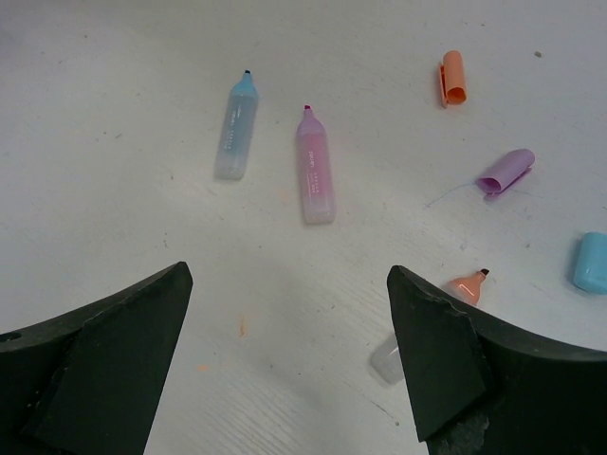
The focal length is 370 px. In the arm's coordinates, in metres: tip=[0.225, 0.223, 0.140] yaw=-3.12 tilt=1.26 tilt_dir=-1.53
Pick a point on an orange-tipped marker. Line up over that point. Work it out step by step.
Orange-tipped marker: pixel (467, 285)
Spot straight below the gripper: (305, 318)
Offset right in the picture ≈ 0.114 m
Offset up in the picture ≈ 0.022 m
Picture right, in the arm's axes = (cos(yaw), sin(yaw)) = (cos(-3.12), sin(-3.12)) = (-1.000, -0.022)
Picture up, in the arm's axes = (-sin(yaw), cos(yaw)) = (0.022, -1.000)
Move = offset right · picture right + offset up · picture up = 0.114 · (-1.000, -0.022) + 0.022 · (0.022, -1.000) = (-0.114, -0.025) m
New position = tip + move = (0.225, 0.223) + (-0.114, -0.025) = (0.111, 0.198) m
Distance to move = √((-0.114)² + (-0.025)²) = 0.117 m
Lined up already (within 0.02 m)? 0.117 ≥ 0.02, so no
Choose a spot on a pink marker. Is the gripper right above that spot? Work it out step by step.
Pink marker: pixel (315, 166)
Spot straight below the gripper: (305, 318)
Offset right in the picture ≈ 0.008 m
Offset up in the picture ≈ 0.115 m
Picture right, in the arm's axes = (cos(yaw), sin(yaw)) = (cos(-3.12), sin(-3.12)) = (-1.000, -0.022)
Picture up, in the arm's axes = (-sin(yaw), cos(yaw)) = (0.022, -1.000)
Move = offset right · picture right + offset up · picture up = 0.008 · (-1.000, -0.022) + 0.115 · (0.022, -1.000) = (-0.005, -0.115) m
New position = tip + move = (0.225, 0.223) + (-0.005, -0.115) = (0.220, 0.108) m
Distance to move = √((-0.005)² + (-0.115)²) = 0.115 m
Lined up (within 0.02 m)? 0.115 ≥ 0.02, so no
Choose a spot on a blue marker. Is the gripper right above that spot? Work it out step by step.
Blue marker: pixel (236, 126)
Spot straight below the gripper: (305, 318)
Offset right in the picture ≈ -0.056 m
Offset up in the picture ≈ 0.153 m
Picture right, in the arm's axes = (cos(yaw), sin(yaw)) = (cos(-3.12), sin(-3.12)) = (-1.000, -0.022)
Picture up, in the arm's axes = (-sin(yaw), cos(yaw)) = (0.022, -1.000)
Move = offset right · picture right + offset up · picture up = -0.056 · (-1.000, -0.022) + 0.153 · (0.022, -1.000) = (0.059, -0.152) m
New position = tip + move = (0.225, 0.223) + (0.059, -0.152) = (0.284, 0.071) m
Distance to move = √(0.059² + (-0.152)²) = 0.163 m
Lined up (within 0.02 m)? 0.163 ≥ 0.02, so no
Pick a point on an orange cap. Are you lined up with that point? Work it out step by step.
Orange cap: pixel (451, 78)
Spot straight below the gripper: (305, 318)
Offset right in the picture ≈ 0.121 m
Offset up in the picture ≈ 0.188 m
Picture right, in the arm's axes = (cos(yaw), sin(yaw)) = (cos(-3.12), sin(-3.12)) = (-1.000, -0.022)
Picture up, in the arm's axes = (-sin(yaw), cos(yaw)) = (0.022, -1.000)
Move = offset right · picture right + offset up · picture up = 0.121 · (-1.000, -0.022) + 0.188 · (0.022, -1.000) = (-0.117, -0.191) m
New position = tip + move = (0.225, 0.223) + (-0.117, -0.191) = (0.108, 0.032) m
Distance to move = √((-0.117)² + (-0.191)²) = 0.224 m
Lined up (within 0.02 m)? 0.224 ≥ 0.02, so no
